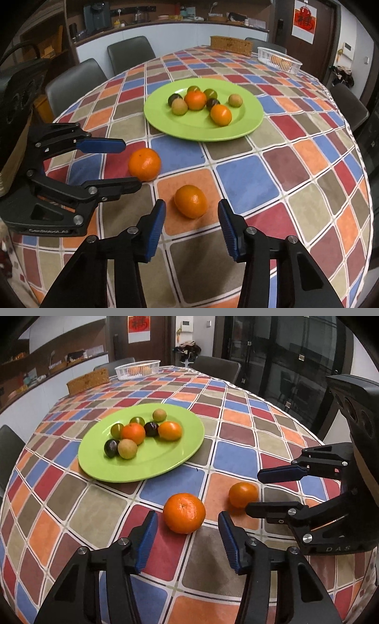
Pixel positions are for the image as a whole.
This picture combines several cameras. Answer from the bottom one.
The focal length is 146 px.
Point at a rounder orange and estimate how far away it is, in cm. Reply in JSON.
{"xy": [184, 513], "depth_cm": 12.2}
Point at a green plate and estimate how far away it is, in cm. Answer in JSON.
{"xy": [189, 439], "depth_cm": 21.5}
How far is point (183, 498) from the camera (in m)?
0.130
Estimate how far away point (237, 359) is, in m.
1.237
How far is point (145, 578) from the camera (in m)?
0.109
